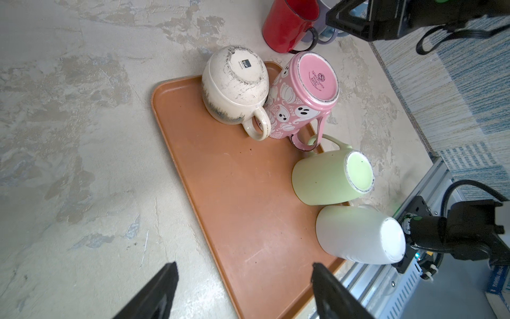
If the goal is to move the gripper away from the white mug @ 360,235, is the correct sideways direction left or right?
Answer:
left
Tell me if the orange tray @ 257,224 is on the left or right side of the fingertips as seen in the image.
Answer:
right
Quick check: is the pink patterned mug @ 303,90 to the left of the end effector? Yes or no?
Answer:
no
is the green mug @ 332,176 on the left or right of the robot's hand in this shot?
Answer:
right
